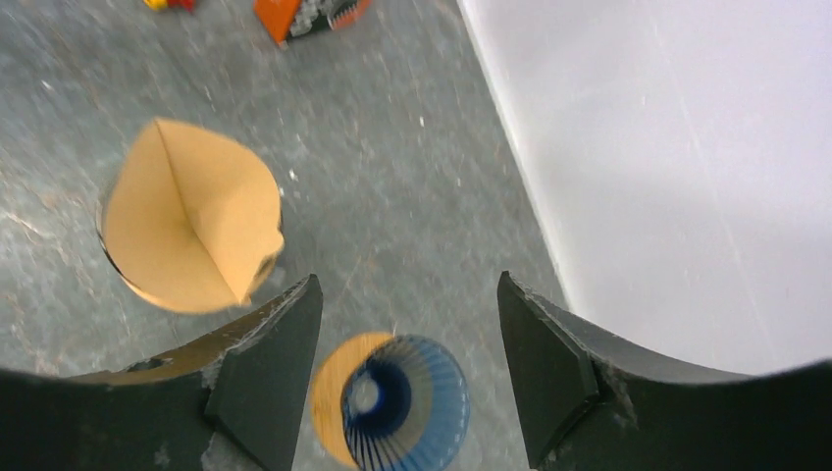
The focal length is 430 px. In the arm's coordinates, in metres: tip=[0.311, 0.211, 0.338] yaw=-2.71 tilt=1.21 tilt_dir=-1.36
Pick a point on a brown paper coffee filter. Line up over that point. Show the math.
Brown paper coffee filter: at (191, 237)
Spot straight below the gripper: (244, 326)
Gap right in the picture ≈ -0.062 m
Gap up in the picture ≈ 0.058 m
Picture right, in the arm's axes = (cos(yaw), sin(yaw)) = (cos(-2.71), sin(-2.71)) = (-0.908, -0.418)
Picture up, in the arm's axes = (-sin(yaw), cos(yaw)) = (0.418, -0.908)
Move = gap right × picture right + gap up × picture up = -0.062 × (-0.908, -0.418) + 0.058 × (0.418, -0.908) = (0.081, -0.027) m
New position = tip + move = (0.311, 0.211) + (0.081, -0.027) = (0.392, 0.184) m
Length of the move = √(0.081² + (-0.027)²) = 0.085 m
Lined up to begin with (within 0.02 m)? 0.085 ≥ 0.02, so no
